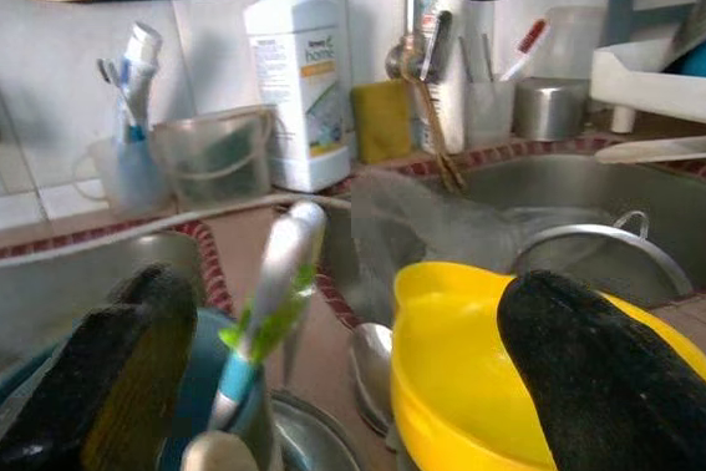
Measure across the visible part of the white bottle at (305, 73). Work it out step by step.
Actual span ~ 8.1 cm
Opposite edges: (258, 78), (336, 71)
Span in the image = sqrt((336 - 258)**2 + (78 - 71)**2) = 78 px
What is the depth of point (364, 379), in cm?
24.8
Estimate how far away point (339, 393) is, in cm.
26.3
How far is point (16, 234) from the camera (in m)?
0.537
